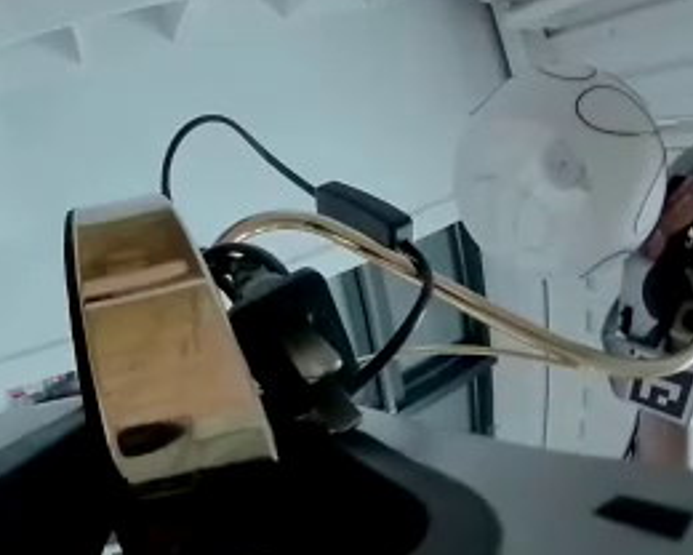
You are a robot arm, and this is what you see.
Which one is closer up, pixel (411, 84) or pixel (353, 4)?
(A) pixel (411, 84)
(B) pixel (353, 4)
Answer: (B)
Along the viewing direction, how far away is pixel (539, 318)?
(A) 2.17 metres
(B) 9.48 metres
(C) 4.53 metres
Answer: (A)
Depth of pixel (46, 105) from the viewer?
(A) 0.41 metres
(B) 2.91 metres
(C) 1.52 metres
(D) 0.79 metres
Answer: (D)
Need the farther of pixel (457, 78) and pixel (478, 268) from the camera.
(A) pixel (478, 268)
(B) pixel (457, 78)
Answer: (A)
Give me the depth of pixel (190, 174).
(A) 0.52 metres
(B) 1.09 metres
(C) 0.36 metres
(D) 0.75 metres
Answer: (B)
